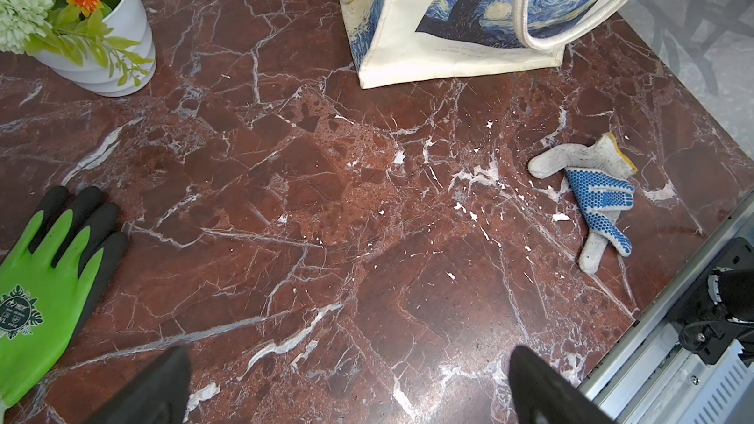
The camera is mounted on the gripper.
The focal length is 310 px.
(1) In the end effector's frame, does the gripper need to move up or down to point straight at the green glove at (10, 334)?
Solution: Down
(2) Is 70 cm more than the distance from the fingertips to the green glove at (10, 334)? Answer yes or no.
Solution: Yes
